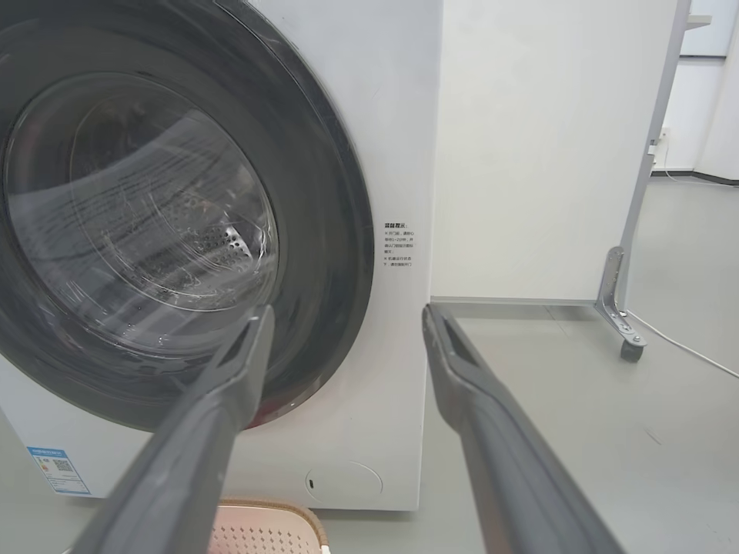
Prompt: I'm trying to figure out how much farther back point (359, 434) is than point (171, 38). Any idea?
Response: 19.2 cm.

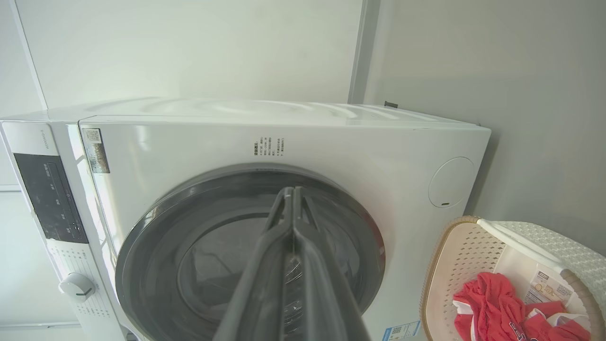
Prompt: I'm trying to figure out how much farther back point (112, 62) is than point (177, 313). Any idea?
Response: 27.1 cm.

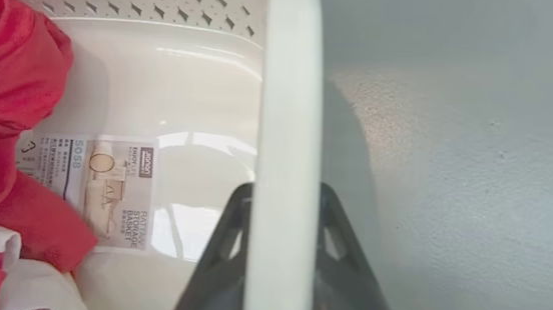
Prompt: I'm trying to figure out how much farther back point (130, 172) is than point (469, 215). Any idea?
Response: 3.3 cm.

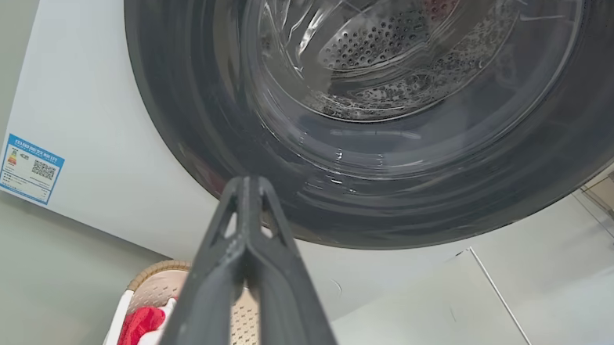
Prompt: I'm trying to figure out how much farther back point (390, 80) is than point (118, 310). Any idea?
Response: 7.1 cm.

